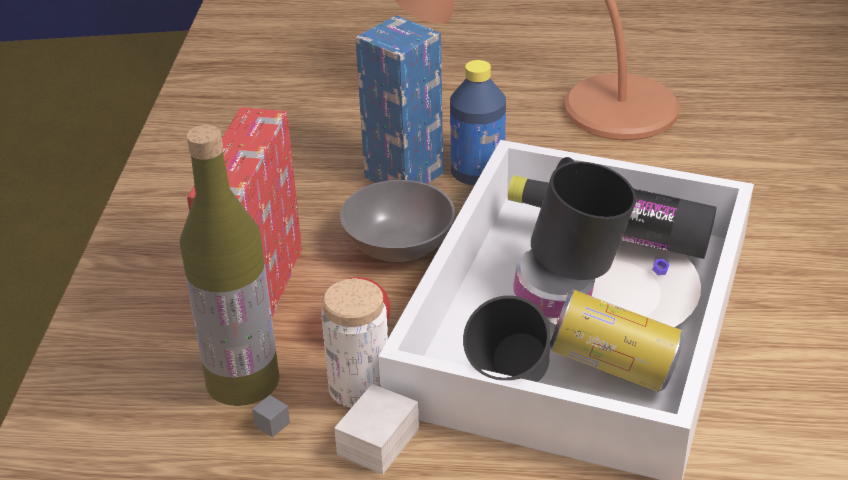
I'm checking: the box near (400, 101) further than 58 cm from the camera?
Yes
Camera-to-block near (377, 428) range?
Around 117 cm
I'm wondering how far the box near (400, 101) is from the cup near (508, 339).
Around 34 cm
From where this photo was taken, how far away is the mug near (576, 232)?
Around 126 cm
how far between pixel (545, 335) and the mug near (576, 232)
Around 13 cm
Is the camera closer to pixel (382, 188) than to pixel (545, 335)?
No
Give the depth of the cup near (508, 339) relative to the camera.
Around 125 cm
